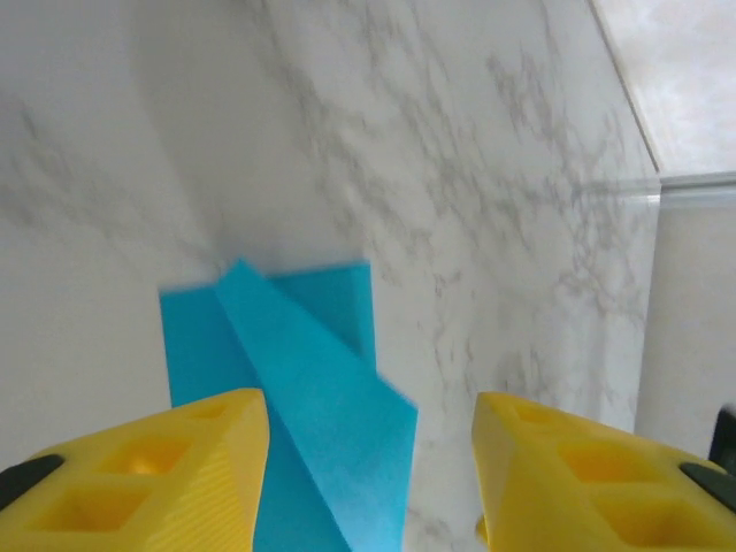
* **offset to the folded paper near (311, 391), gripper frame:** 0.9 inches left, 1.9 inches down, 2.2 inches forward
